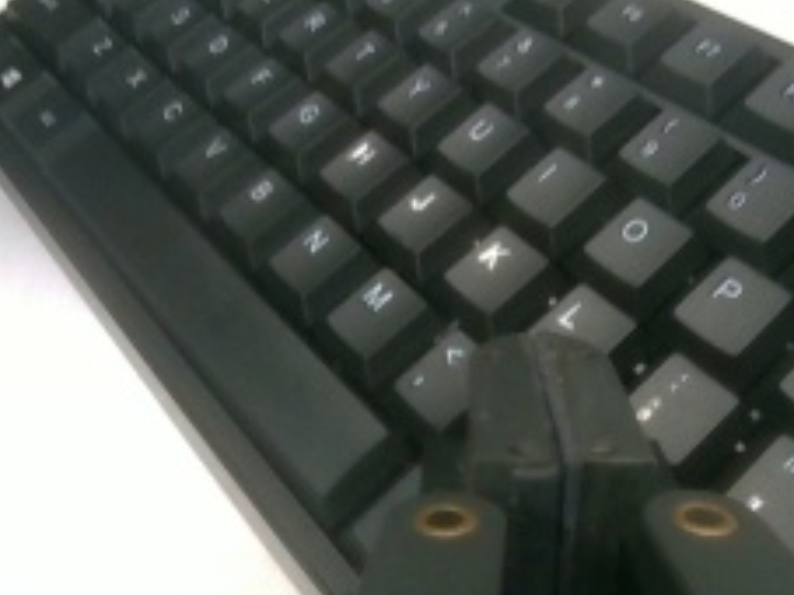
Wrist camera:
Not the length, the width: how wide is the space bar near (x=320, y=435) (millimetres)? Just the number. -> 16
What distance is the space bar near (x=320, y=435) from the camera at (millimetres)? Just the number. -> 121
